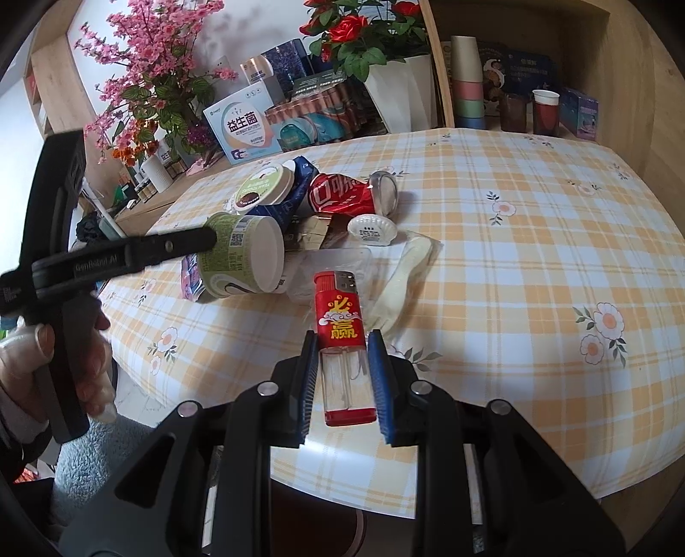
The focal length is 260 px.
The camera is 18.8 centimetres above the table.
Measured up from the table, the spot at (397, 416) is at 10.9 centimetres.
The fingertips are 7.3 centimetres off the table.
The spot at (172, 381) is 0.0 centimetres above the table.
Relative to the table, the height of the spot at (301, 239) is 2.6 centimetres.
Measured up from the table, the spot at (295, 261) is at 1.7 centimetres.
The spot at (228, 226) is 9.3 centimetres above the table.
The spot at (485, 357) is 0.0 centimetres above the table.
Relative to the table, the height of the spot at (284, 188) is 6.4 centimetres.
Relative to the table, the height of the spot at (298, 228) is 3.0 centimetres.
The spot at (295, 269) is 1.5 centimetres above the table.
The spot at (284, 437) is 11.8 centimetres above the table.
